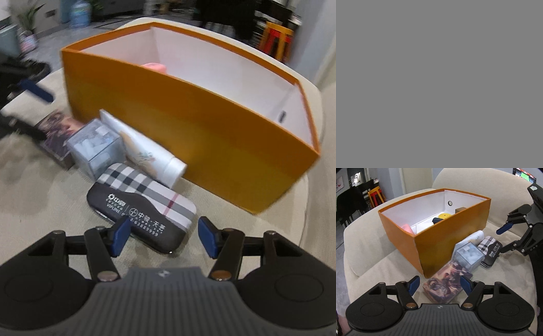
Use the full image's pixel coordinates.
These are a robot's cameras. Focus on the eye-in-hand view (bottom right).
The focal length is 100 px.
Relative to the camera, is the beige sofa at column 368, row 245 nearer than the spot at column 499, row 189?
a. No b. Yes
b
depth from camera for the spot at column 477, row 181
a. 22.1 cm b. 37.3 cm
b
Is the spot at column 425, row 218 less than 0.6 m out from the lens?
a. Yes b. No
a
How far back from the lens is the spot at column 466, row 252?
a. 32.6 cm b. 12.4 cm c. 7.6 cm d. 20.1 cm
d
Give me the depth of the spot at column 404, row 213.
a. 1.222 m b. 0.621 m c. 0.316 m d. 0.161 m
c
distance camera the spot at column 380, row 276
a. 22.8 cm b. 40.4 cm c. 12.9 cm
a
